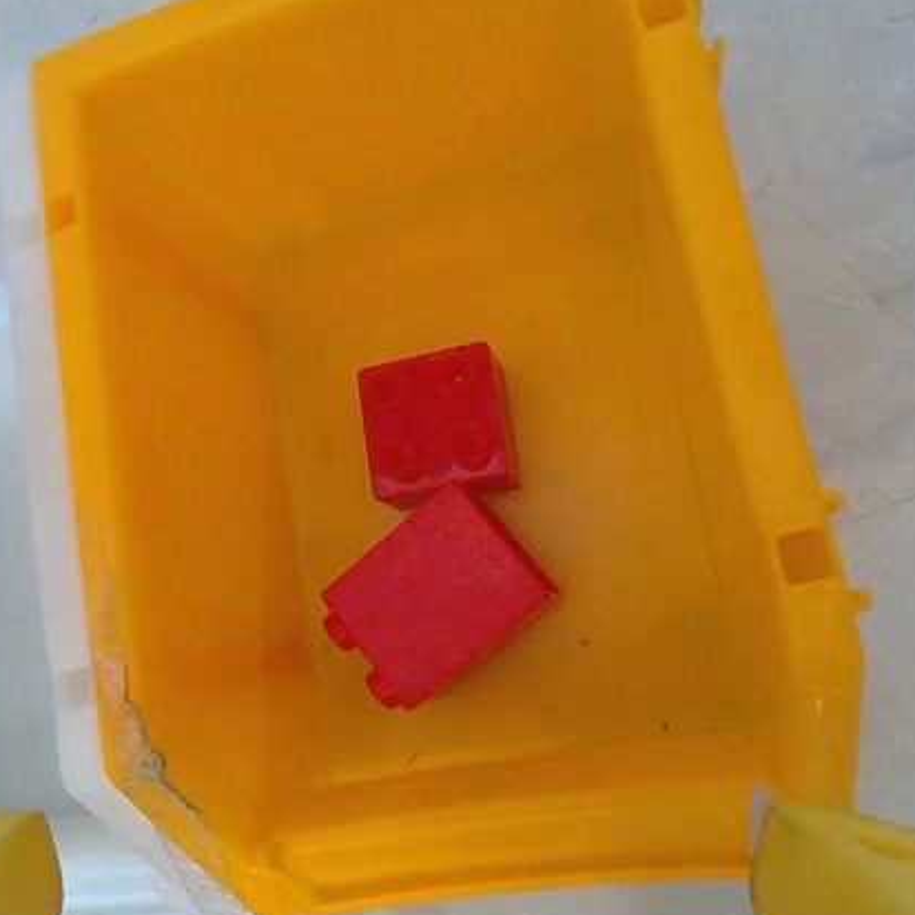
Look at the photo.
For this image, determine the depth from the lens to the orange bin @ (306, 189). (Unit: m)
0.212 m
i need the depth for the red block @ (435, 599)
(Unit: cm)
18.1 cm
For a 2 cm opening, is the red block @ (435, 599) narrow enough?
no
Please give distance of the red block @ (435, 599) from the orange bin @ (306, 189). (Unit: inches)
4.2 in
